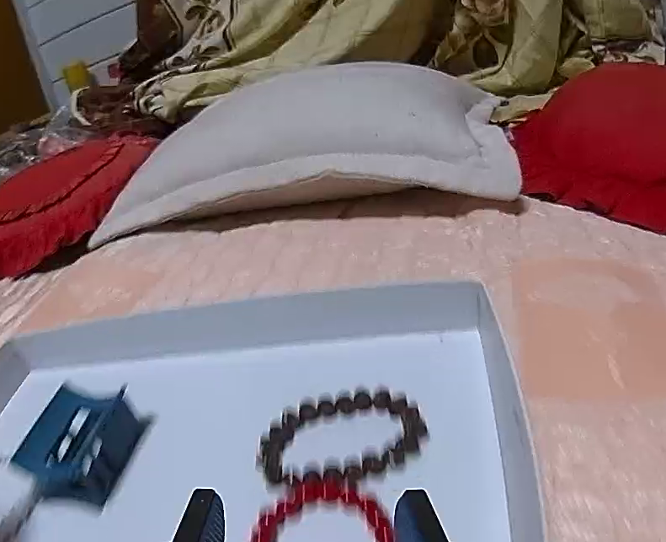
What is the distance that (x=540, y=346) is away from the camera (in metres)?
0.271

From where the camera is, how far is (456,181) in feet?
1.315

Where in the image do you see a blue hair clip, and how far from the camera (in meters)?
(82, 442), 0.239 meters

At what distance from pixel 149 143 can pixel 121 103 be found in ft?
1.352

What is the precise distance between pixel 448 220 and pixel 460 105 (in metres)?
0.147

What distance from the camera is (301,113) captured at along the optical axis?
471mm

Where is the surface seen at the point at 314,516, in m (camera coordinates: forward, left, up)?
(0.200, 0.007, -0.102)

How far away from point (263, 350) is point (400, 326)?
0.084 meters

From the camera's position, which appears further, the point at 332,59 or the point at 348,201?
the point at 332,59

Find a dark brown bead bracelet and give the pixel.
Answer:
[347, 433]

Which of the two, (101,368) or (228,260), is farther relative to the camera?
(228,260)

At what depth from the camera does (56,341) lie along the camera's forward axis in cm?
33.8

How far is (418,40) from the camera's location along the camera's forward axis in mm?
900

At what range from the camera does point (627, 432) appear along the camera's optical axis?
0.206 metres

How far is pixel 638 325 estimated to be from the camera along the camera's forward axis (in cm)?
26.9

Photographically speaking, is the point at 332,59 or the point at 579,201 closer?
the point at 579,201

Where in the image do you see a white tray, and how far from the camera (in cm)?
(498,349), 24.2 cm

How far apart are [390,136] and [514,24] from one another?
656 mm

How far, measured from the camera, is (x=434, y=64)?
0.926 m

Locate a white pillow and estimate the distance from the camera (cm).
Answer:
(322, 138), 44.7 cm

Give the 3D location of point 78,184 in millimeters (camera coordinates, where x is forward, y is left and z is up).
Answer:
(559, 295, 113)
